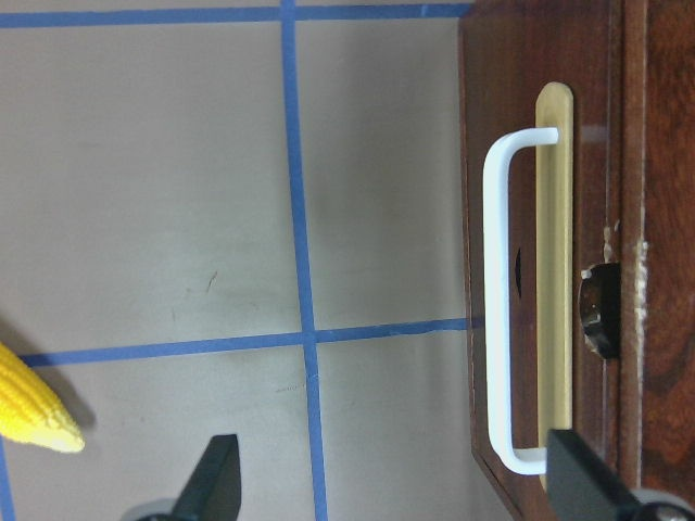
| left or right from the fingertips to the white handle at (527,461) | right |
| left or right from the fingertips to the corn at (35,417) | left |
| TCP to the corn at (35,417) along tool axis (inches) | 7 |
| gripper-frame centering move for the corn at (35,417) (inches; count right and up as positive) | [-9, -3] |
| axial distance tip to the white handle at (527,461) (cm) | 8 |
